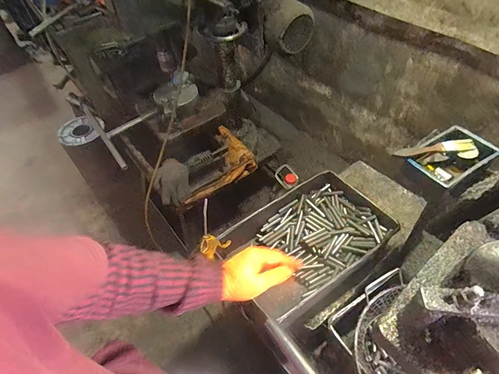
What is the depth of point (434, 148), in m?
0.577
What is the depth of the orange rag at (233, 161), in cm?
129.9
